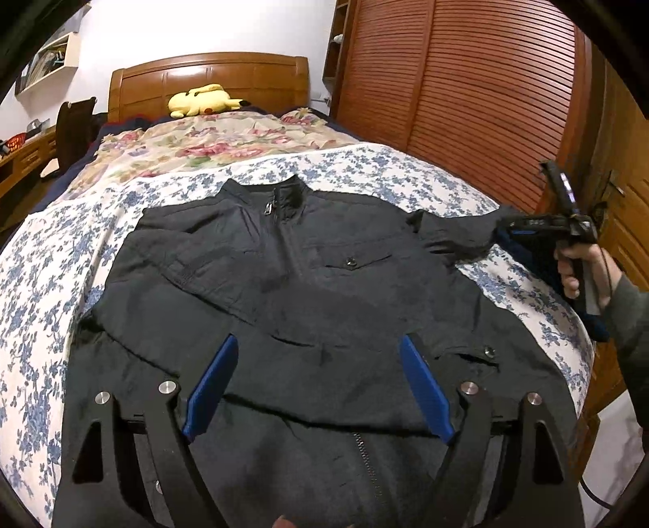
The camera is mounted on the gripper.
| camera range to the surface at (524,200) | 506 millimeters |
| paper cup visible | No |
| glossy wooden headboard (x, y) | (211,77) |
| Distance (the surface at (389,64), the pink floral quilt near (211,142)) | 824 millimeters |
